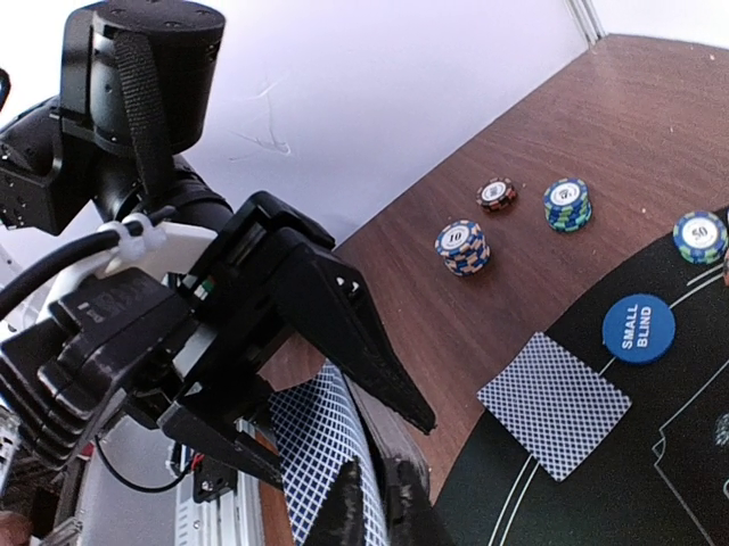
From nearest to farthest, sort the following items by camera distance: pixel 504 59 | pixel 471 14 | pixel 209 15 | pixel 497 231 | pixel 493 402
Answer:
1. pixel 209 15
2. pixel 493 402
3. pixel 497 231
4. pixel 471 14
5. pixel 504 59

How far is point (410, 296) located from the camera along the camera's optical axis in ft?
1.184

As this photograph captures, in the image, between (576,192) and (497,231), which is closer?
(576,192)

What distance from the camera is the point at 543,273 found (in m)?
0.278

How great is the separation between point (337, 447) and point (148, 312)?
78 millimetres

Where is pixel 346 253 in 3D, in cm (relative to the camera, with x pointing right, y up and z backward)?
(-2.9, 2.1, -48.6)

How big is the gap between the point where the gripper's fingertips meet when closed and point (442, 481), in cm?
16.0

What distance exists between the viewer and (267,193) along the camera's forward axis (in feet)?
0.431

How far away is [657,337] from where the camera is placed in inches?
7.23

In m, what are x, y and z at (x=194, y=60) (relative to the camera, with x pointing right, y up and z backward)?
(-0.066, 0.079, -0.121)

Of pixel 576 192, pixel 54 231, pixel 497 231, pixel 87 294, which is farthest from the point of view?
pixel 497 231

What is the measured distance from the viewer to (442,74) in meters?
0.485

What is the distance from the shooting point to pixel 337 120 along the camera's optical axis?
48.8 centimetres

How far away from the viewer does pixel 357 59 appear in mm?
451

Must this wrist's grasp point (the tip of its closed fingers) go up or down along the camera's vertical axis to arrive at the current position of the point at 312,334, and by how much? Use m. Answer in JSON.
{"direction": "up", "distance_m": 0.033}

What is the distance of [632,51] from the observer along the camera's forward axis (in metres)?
0.373

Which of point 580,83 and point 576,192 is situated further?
point 580,83

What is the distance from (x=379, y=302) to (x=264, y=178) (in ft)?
0.820

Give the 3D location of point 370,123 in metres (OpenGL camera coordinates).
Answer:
(0.001, 0.199, -0.500)

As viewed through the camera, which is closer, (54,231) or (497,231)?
(54,231)

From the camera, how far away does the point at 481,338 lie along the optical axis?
279mm

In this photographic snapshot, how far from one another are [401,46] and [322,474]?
49.9cm

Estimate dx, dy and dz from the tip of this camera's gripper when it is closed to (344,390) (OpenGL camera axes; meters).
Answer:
(-0.011, 0.010, -0.045)

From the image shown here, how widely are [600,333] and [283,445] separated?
0.652 feet

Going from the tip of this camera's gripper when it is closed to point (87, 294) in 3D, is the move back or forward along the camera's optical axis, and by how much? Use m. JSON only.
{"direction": "back", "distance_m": 0.027}

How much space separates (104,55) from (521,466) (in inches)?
11.32

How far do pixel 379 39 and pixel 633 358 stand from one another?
1.506 ft
